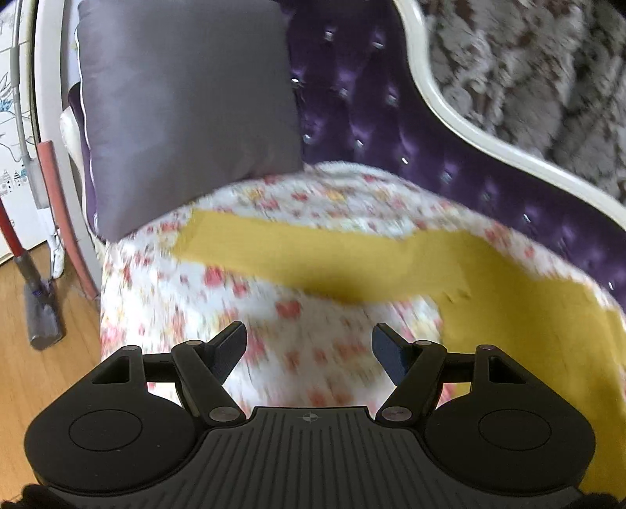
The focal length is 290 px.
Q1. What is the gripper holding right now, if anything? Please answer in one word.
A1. Nothing

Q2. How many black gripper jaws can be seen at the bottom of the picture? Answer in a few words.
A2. Two black jaws

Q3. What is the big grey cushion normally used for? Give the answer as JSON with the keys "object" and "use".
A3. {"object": "grey cushion", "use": "resting or leaning against for comfort"}

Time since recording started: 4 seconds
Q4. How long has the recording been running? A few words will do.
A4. 4 seconds

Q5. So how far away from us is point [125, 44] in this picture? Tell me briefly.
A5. Its depth is about 9.1 inches.

